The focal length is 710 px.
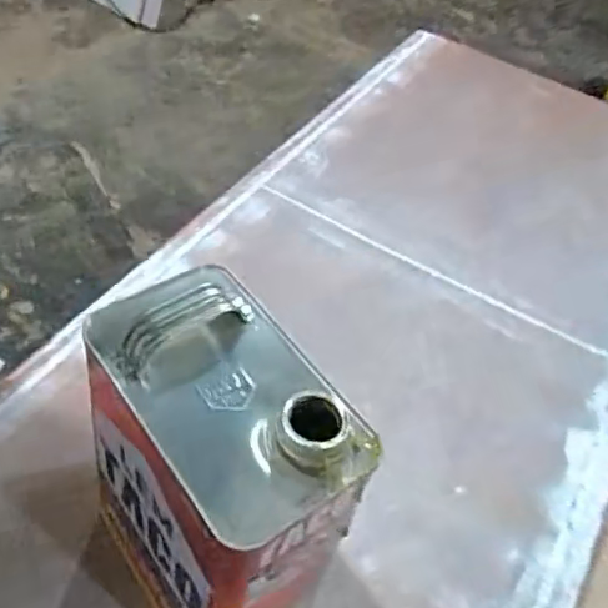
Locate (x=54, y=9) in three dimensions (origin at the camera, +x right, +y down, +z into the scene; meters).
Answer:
(-0.703, -0.830, 1.875)

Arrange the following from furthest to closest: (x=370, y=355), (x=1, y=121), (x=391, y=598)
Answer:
(x=1, y=121), (x=370, y=355), (x=391, y=598)

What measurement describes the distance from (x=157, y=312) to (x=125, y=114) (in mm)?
1472

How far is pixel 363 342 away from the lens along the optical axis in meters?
0.764

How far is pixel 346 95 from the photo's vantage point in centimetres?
107.7

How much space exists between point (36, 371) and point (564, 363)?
538 mm

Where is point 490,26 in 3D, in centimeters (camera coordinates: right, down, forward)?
(64.0, -96.1, 243.8)

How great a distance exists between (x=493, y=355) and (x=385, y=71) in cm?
57.4

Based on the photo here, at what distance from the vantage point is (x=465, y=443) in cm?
68.7

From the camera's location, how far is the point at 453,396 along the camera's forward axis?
72.7cm

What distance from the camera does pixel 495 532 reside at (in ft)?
2.084

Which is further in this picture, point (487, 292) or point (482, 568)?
point (487, 292)

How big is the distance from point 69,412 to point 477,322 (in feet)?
1.440

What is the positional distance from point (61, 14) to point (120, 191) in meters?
0.743

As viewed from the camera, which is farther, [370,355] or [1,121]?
[1,121]

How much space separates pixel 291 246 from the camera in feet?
2.803

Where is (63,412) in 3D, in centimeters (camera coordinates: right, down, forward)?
(-22.0, 9.8, 63.9)

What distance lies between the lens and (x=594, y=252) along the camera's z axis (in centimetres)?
98.2

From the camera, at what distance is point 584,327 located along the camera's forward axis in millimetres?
850

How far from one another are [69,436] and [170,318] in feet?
0.922

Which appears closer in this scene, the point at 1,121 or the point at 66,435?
the point at 66,435

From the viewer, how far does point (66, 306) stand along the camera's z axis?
1.262 m

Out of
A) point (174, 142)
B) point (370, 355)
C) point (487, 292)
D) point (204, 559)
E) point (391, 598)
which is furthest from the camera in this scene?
point (174, 142)
